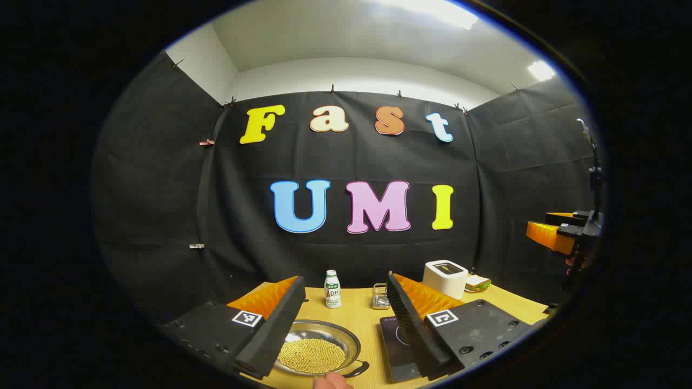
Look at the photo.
What is the true 3D distance from the wooden table at (356, 316) to the spot at (484, 254)? A rough figure will do.
=> About 955 mm, straight-line.
Where in the image do you see the small white bottle, and how far from the camera (in millimetres)?
=> (332, 289), 568 mm
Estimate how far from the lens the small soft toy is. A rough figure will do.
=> This image doesn't seem to have a small soft toy in it.
